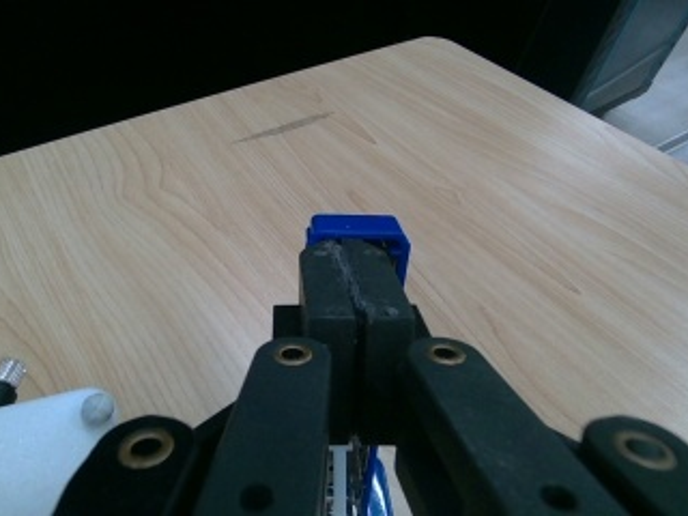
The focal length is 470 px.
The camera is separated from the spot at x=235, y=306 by 24.9 centimeters.
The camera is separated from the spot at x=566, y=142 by 38.6 centimeters.
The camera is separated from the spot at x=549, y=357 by 25.0 centimeters.
